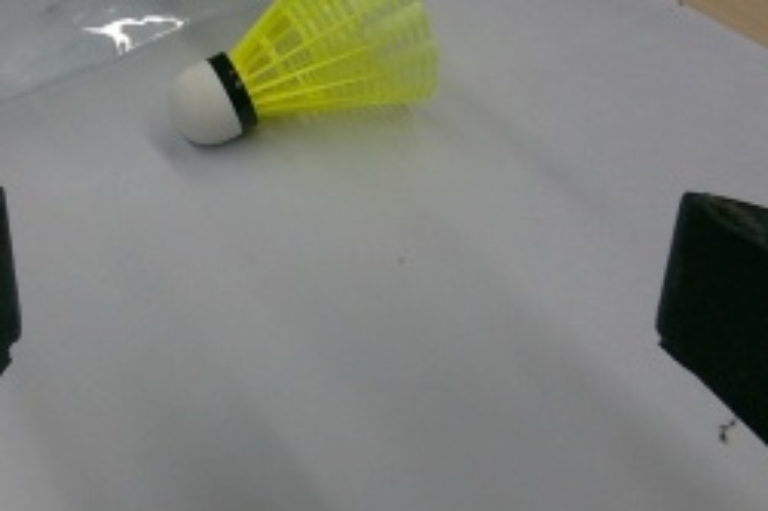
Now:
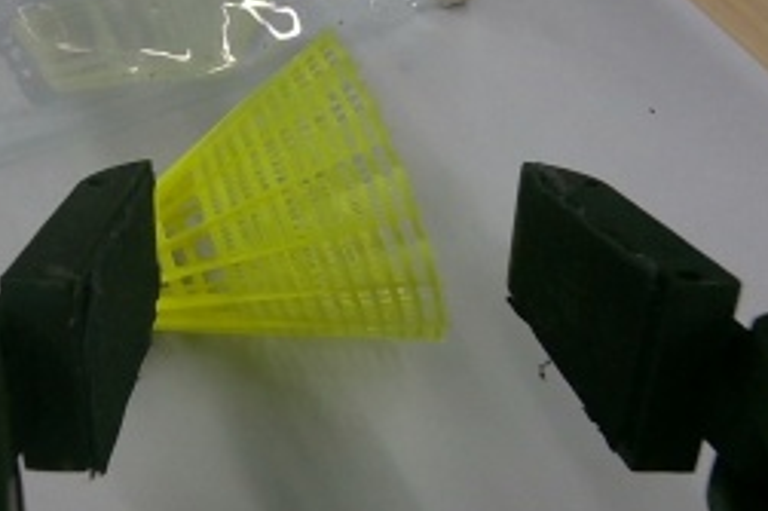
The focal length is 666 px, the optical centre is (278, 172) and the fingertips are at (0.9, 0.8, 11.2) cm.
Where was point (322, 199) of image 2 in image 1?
[374, 23]
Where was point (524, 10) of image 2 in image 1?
out of view
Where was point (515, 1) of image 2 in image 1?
out of view
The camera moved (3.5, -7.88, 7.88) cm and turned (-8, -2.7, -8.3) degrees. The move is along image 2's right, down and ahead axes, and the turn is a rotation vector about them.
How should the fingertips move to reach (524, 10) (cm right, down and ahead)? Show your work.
In image 1: out of view, so can't triangulate
Depth ≈ 20.9 cm
Right of the camera = (x − centre x) × depth ÷ focal length = (524 − 278) × 20.9 ÷ 666 = 7.7 cm
Down from the camera = (y − centre y) × depth ÷ focal length = (10 − 172) × 20.9 ÷ 666 = -5.1 cm
From the fingertips = (right, down, depth) − fingertips = (7.7, -5.1, 20.9) − (0.9, 0.8, 11.2) = (6.8, -5.9, 9.7) cm
Would closing now pinch that exact spot? no
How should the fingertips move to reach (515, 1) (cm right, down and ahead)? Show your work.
In image 1: out of view, so can't triangulate
Depth ≈ 21.1 cm
Right of the camera = (x − centre x) × depth ÷ focal length = (515 − 278) × 21.1 ÷ 666 = 7.5 cm
Down from the camera = (y − centre y) × depth ÷ focal length = (1 − 172) × 21.1 ÷ 666 = -5.4 cm
From the fingertips = (right, down, depth) − fingertips = (7.5, -5.4, 21.1) − (0.9, 0.8, 11.2) = (6.6, -6.2, 9.9) cm
Would closing now pinch that exact spot? no
